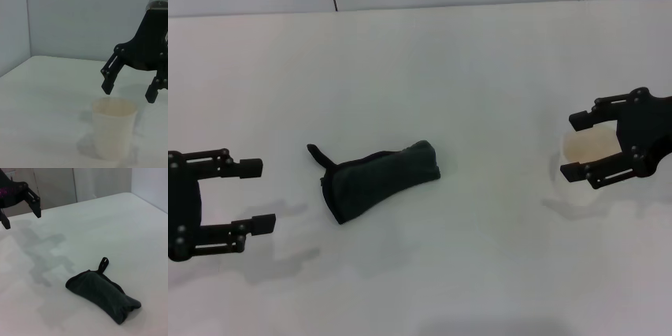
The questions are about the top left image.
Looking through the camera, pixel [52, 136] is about 59.3 cm away.
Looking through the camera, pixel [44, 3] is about 97.9 cm away.
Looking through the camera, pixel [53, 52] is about 103.9 cm away.
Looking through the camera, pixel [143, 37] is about 50.1 cm away.
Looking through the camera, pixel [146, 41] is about 49.6 cm away.
